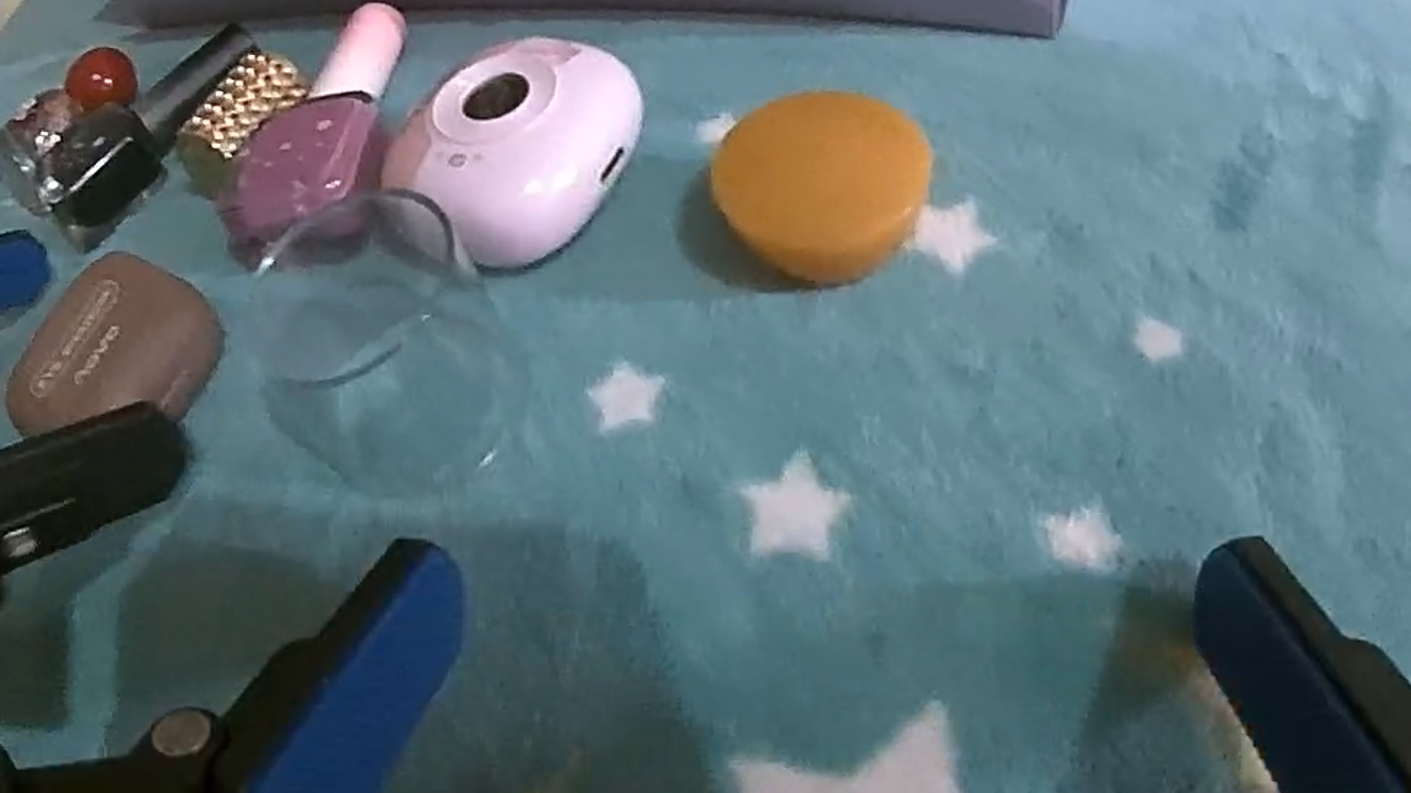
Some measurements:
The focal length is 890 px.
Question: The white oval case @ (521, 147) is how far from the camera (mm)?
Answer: Roughly 149 millimetres

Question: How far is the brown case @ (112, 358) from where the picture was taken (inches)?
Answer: Roughly 5.1 inches

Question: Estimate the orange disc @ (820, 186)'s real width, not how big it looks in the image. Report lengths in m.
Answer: Roughly 0.037 metres

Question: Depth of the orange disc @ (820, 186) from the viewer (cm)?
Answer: Roughly 14.6 centimetres

